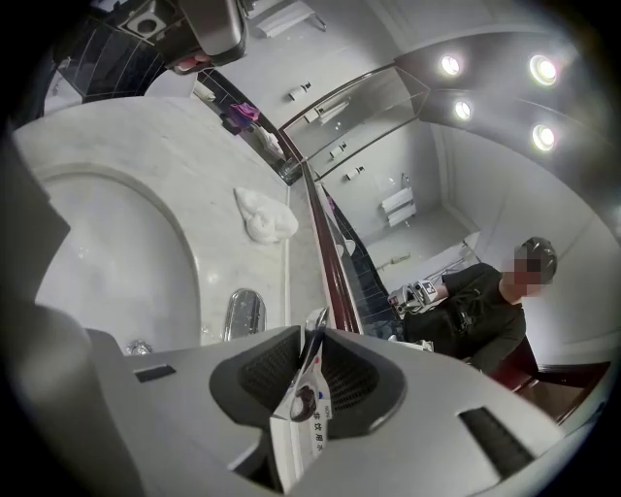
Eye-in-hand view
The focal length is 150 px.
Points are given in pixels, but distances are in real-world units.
As the crow flies, point 209,225 to point 296,188 is 49.3 cm.
As the crow flies, point 289,206 to point 370,216 is 124.7 cm.
As the crow flies, point 283,133 to point 229,275 is 108.7 cm.
Judging by eye, point 370,216 is 154.8 cm from the camera.
Looking at point 209,225 and point 296,188, the camera sits closer to point 209,225.
The camera is separated from point 283,133 by 86.2 cm.
The camera sees point 229,275 at a depth of 21.4 cm.
